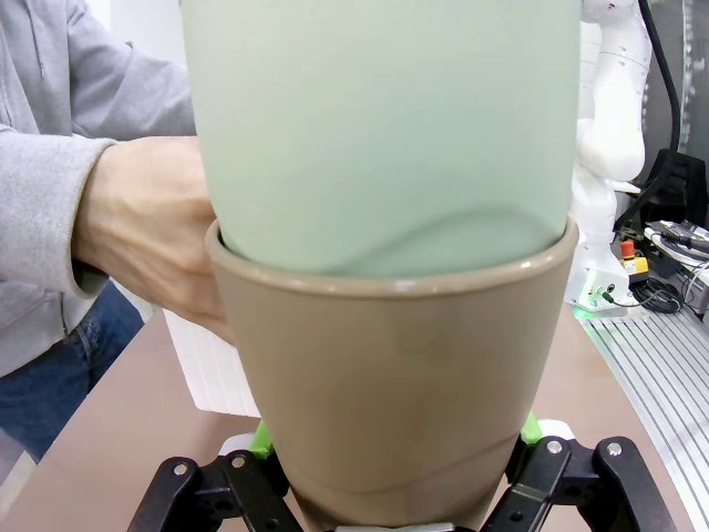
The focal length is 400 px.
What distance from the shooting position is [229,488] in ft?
0.280

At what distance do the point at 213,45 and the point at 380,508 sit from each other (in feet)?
0.328

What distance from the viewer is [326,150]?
0.180 feet

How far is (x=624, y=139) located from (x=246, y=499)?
80.4 centimetres

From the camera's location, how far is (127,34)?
1.526m

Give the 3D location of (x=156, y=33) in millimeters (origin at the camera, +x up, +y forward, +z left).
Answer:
(1321, 1754, 1103)

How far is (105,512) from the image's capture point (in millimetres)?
244

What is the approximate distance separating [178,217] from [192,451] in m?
0.256

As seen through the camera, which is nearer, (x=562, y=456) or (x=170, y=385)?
(x=562, y=456)

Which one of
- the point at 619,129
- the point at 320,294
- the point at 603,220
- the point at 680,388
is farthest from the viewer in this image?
the point at 603,220

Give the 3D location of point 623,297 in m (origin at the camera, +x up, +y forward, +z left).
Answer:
(-0.057, 0.782, -0.613)

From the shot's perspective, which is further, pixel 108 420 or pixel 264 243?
pixel 108 420

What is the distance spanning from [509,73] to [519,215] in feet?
0.076

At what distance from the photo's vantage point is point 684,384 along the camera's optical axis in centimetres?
54.6

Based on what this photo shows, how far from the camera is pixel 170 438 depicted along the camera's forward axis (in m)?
0.330

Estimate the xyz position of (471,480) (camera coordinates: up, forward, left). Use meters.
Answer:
(-0.050, 0.085, -0.028)

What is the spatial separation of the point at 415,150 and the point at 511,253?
2.4cm

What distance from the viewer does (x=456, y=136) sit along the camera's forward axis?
0.176 feet

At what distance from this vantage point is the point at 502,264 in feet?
0.209

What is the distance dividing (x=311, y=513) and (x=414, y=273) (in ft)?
0.261

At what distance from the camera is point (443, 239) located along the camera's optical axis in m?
0.061

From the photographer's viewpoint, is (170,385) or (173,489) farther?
(170,385)

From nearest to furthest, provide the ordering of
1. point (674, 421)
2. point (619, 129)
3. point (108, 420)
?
point (108, 420), point (674, 421), point (619, 129)
